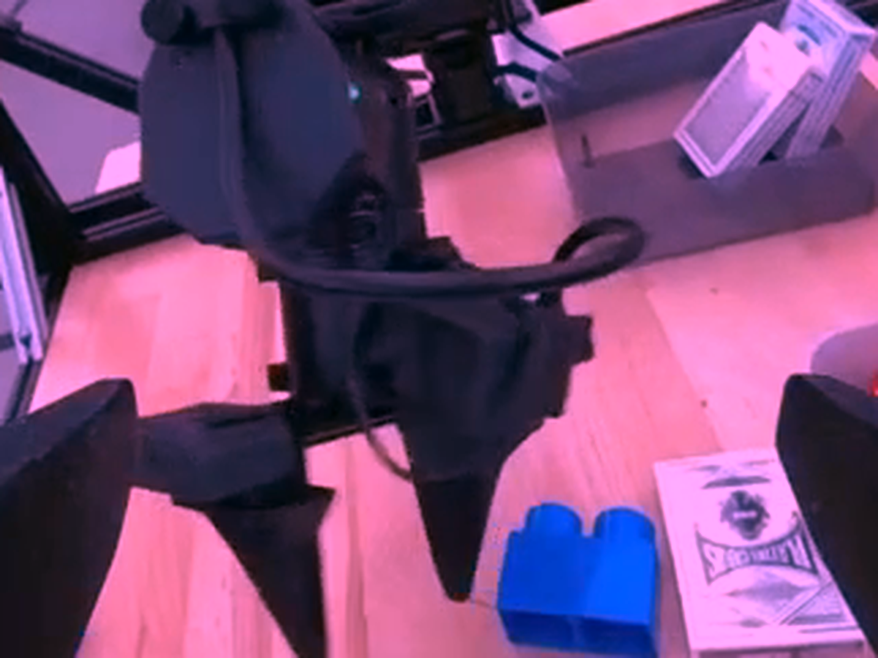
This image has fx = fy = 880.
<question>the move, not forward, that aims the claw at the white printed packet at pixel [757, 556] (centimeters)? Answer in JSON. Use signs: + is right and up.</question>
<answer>{"right_cm": 15.0, "up_cm": -18.8}</answer>
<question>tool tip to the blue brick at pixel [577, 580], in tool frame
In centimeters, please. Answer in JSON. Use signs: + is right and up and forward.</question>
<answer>{"right_cm": 7.5, "up_cm": -19.8, "forward_cm": 20.1}</answer>
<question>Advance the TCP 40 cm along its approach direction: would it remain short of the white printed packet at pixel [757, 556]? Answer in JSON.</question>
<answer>{"result": false}</answer>
